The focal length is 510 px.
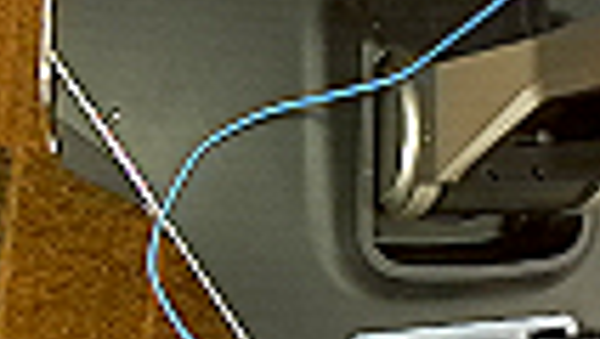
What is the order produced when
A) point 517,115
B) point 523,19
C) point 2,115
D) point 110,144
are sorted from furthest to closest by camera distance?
point 2,115, point 523,19, point 110,144, point 517,115

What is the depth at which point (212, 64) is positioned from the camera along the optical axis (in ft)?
1.352

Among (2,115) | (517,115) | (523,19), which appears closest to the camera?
(517,115)

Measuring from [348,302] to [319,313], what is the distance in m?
0.024

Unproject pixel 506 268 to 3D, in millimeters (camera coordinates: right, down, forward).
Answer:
(170, 82, 409)

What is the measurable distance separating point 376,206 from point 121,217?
0.405 metres

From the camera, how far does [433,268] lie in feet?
1.297

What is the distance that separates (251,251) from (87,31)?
0.203m

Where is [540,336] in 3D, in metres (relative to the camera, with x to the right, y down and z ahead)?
(0.218, 0.152, 0.446)

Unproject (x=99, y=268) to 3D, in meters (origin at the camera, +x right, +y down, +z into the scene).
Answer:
(-0.254, 0.127, 0.679)

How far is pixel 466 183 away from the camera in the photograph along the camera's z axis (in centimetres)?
34.3

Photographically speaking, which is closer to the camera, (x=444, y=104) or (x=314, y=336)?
(x=444, y=104)

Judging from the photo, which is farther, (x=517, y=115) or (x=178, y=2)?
(x=178, y=2)

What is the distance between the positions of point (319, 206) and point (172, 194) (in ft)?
0.369

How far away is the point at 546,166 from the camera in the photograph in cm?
26.1

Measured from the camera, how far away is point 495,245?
45.6cm

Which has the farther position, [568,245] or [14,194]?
[14,194]

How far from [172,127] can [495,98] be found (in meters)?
0.241

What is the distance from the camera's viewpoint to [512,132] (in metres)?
0.278

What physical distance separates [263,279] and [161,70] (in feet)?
0.590

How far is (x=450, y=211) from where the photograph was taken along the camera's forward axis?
1.163 ft

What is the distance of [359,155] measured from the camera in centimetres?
38.8

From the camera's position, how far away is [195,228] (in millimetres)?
399
